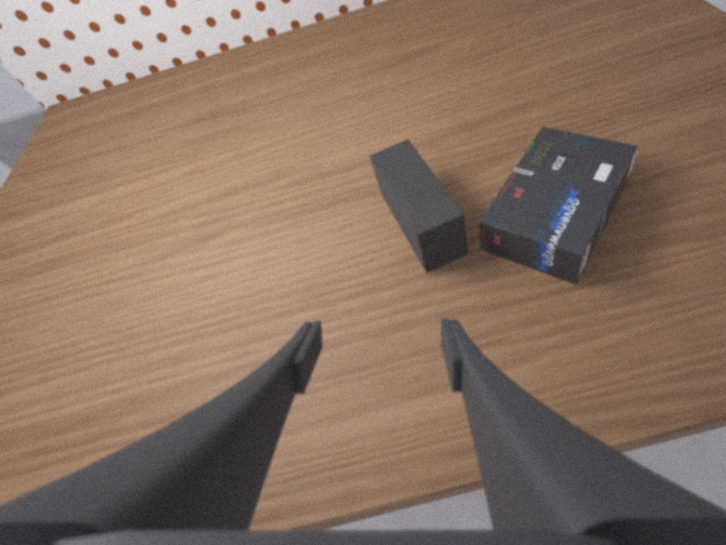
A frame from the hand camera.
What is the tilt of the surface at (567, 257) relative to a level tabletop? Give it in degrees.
90 deg

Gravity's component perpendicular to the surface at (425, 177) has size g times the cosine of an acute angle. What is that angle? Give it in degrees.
0 deg

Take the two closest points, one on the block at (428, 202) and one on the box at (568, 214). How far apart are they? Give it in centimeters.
1.5 cm

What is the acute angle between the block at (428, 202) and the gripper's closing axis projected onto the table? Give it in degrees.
69 deg

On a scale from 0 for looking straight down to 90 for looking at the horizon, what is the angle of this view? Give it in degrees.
38 deg

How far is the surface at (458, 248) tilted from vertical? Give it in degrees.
0 deg

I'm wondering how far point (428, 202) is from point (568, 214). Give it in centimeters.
13.7 cm

